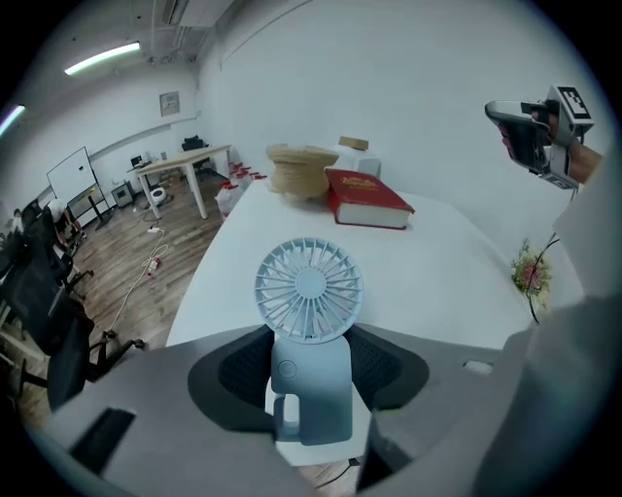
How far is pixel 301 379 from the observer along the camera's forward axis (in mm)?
73

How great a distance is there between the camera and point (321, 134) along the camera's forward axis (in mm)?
916

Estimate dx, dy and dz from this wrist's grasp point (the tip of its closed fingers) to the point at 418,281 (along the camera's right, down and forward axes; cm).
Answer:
(16.5, -0.3, 9.6)

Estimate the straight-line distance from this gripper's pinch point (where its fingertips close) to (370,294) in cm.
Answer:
11.0

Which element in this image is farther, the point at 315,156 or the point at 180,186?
the point at 180,186

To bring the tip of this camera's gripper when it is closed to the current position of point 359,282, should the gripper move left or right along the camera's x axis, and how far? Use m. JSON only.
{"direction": "right", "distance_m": 0.023}

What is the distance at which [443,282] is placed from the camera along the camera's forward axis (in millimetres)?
201

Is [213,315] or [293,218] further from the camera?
[293,218]

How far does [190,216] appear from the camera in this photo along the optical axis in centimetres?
197.0

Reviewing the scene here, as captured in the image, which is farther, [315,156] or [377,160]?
[377,160]

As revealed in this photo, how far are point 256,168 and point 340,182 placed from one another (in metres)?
1.767

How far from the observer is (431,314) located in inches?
6.47

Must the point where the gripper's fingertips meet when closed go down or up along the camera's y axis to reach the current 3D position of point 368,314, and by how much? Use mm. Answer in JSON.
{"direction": "down", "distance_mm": 28}

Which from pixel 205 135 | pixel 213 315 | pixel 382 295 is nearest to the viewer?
pixel 213 315

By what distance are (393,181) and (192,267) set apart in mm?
1832

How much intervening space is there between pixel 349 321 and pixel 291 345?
0.039 metres

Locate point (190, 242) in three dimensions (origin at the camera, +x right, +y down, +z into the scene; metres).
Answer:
(-1.492, -0.094, 1.506)

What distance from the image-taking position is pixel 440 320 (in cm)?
15.5

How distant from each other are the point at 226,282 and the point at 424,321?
28.3 centimetres

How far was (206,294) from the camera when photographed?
0.595 feet

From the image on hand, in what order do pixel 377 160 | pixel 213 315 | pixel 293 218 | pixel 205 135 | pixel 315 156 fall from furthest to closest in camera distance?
pixel 205 135, pixel 377 160, pixel 293 218, pixel 315 156, pixel 213 315

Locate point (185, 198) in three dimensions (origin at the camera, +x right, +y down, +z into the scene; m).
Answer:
(-2.815, -1.146, 2.585)

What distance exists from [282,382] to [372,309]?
14.2 centimetres

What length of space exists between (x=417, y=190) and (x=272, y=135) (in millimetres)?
1373

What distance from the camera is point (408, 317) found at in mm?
164

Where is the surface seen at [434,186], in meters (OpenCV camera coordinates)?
(0.669, -0.344, 0.628)

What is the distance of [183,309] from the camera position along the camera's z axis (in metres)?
0.160
